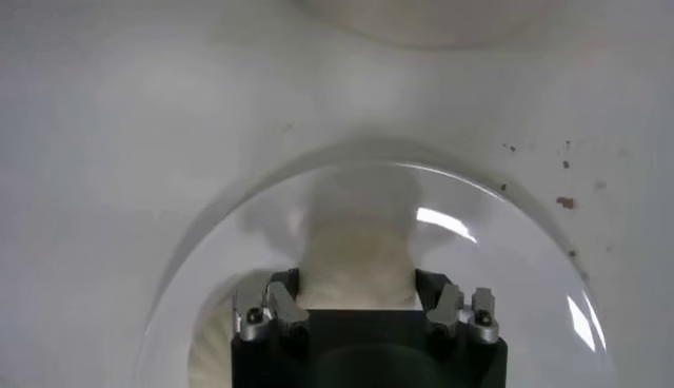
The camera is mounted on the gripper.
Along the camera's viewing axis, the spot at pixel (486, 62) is 27.1 centimeters out.
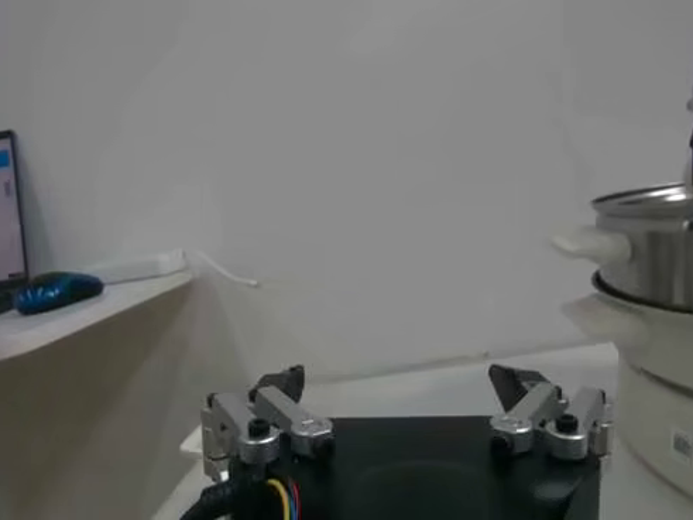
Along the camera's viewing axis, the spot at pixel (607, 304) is 35.4 centimeters out.
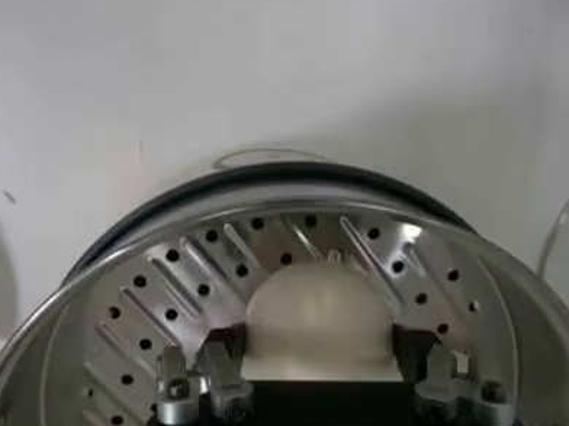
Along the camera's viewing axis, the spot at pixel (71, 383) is 26.4 centimeters out.
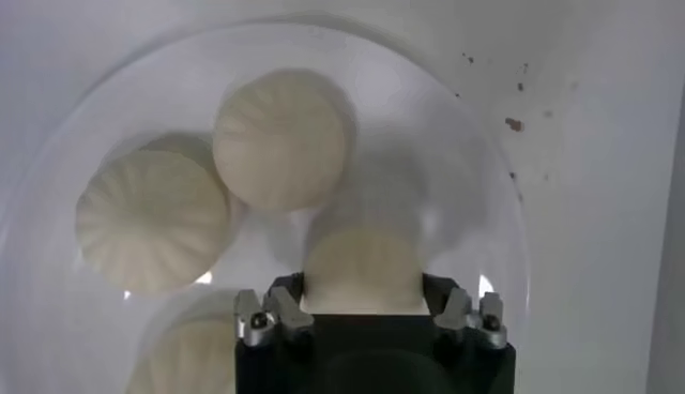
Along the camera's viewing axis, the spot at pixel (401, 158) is 24.0 centimeters out.
